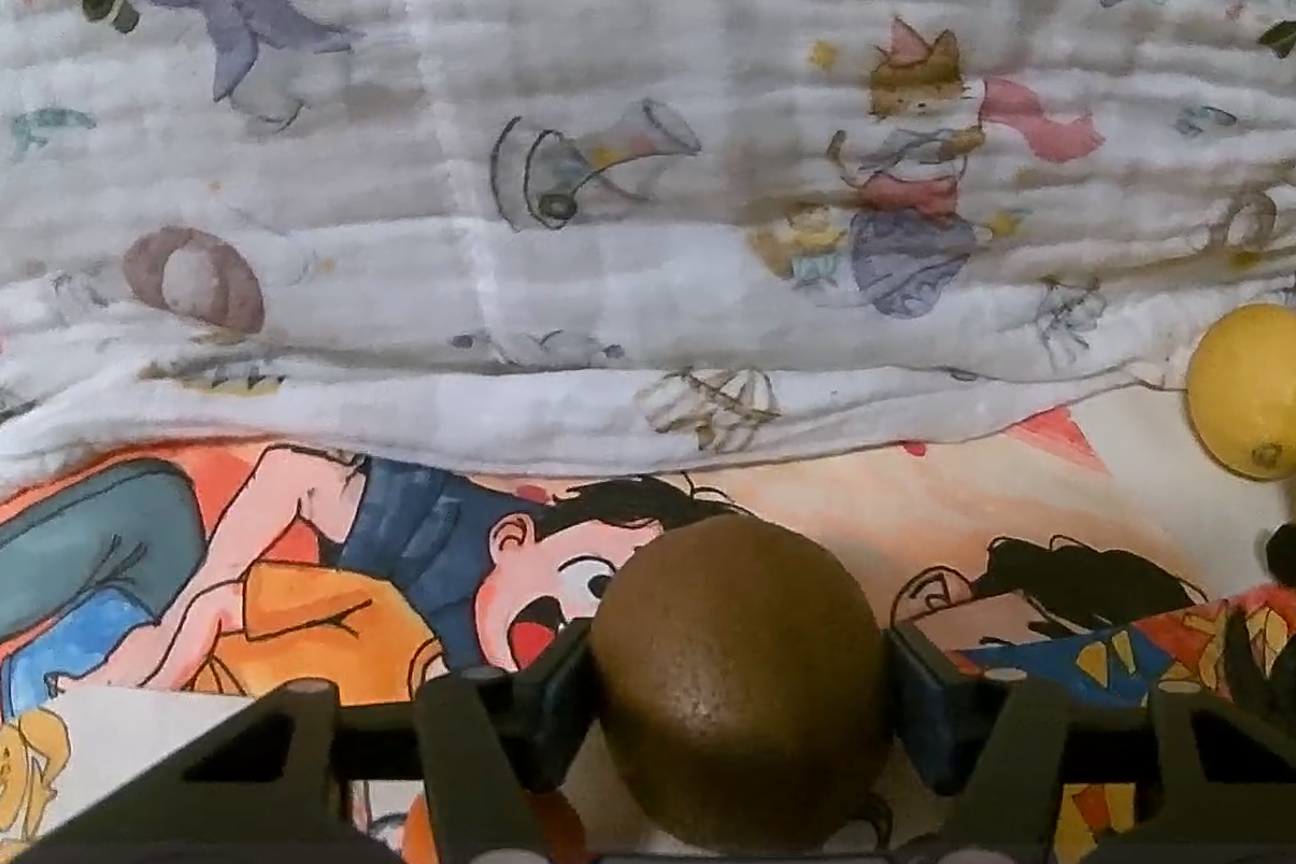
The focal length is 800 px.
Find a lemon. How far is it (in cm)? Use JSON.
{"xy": [1264, 371], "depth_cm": 21.1}
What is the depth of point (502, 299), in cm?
18.2
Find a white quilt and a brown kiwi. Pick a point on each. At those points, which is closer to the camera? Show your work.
White quilt: pixel (469, 84), depth ≈ 14.8 cm
Brown kiwi: pixel (738, 648), depth ≈ 12.2 cm
Compare the depths: 12.2 < 14.8
Closer to the camera: brown kiwi
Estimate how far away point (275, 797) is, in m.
0.062
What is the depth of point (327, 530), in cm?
17.6
